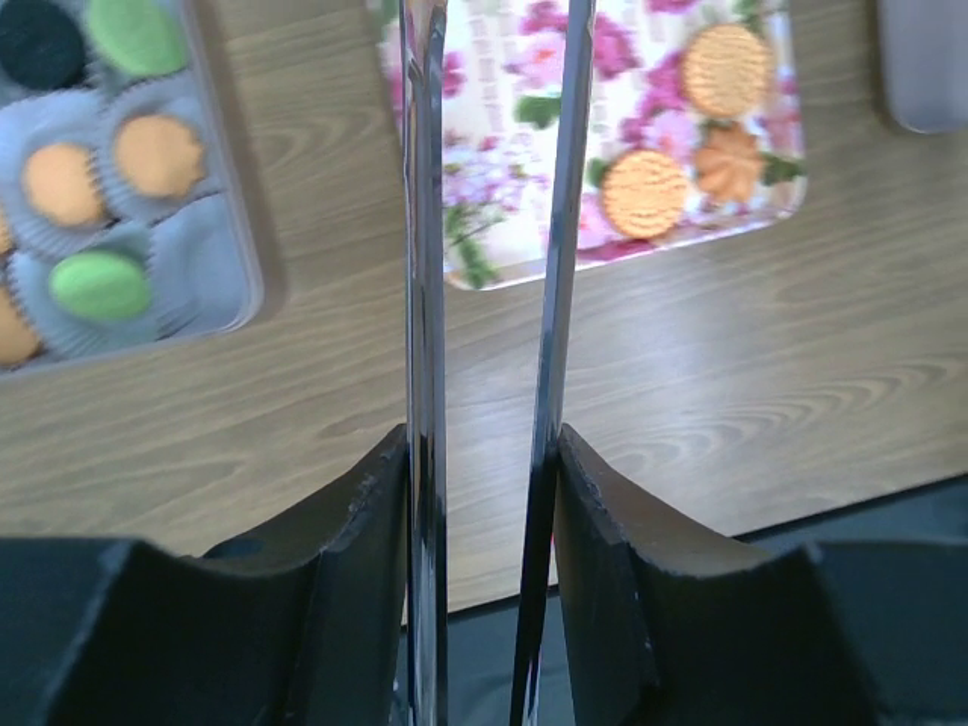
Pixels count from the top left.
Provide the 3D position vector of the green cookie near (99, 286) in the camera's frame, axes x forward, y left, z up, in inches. (11.9, 7.9, 1.6)
